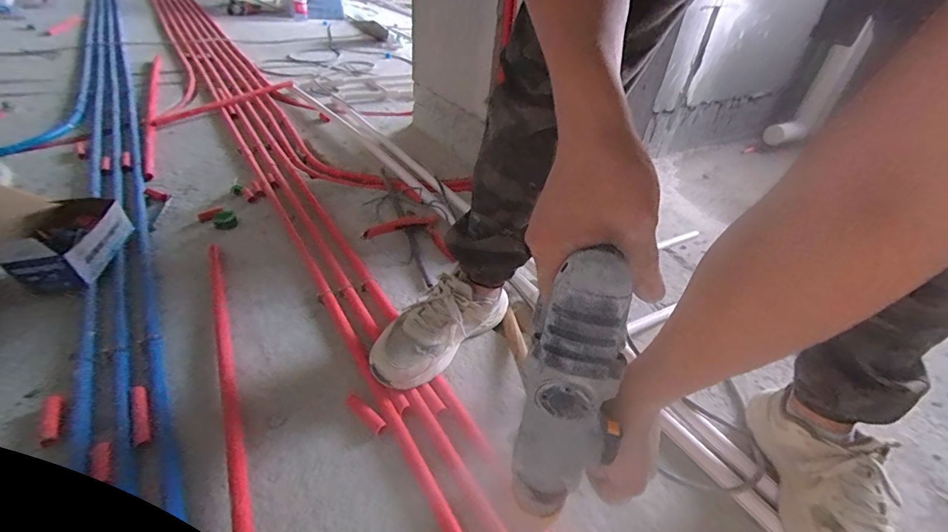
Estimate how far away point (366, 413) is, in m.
0.603
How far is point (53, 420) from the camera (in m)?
0.566
